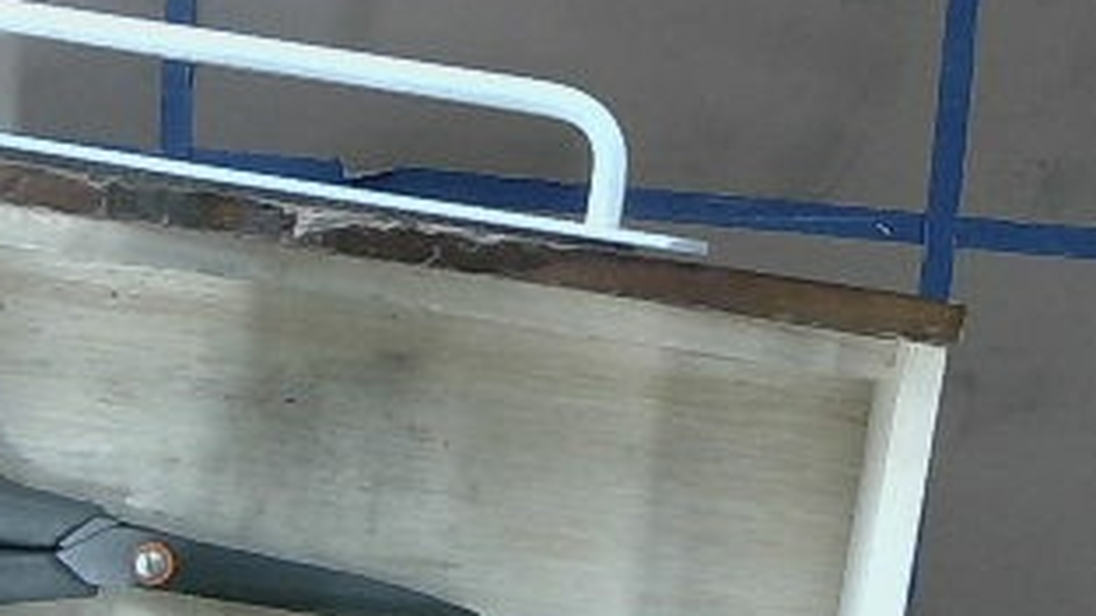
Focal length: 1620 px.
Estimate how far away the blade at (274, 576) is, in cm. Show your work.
True size ≈ 9.2 cm
Opposite edges: (65, 548), (443, 599)
Size in pixels = √((443 - 65)² + (599 - 548)²) = 381 px
Depth = focal length × true size / size in pixels = 1620 × 9.2 / 381 = 39.1 cm
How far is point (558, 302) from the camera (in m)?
0.340
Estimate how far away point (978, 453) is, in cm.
51.3
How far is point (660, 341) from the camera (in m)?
0.353
